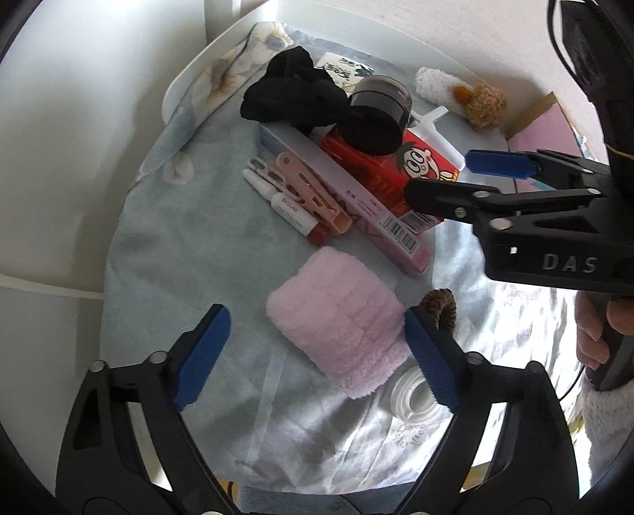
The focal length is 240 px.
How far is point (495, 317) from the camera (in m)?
0.134
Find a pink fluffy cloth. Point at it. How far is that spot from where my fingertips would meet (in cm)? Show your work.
Where the fingertips would meet: at (315, 311), depth ≈ 13.1 cm
Pink fluffy cloth: at (333, 331), depth ≈ 10.3 cm
Ahead = object depth − fingertip depth = 10.3 − 13.1 = -2.8 cm
Right of the fingertips ≈ 0.8 cm
Down from the fingertips ≈ 0.2 cm
Total distance = √(ahead² + right² + down²) = √((-2.8)² + 0.8² + 0.2²) = 2.9 cm
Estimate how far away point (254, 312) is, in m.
0.113
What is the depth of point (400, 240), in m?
0.129
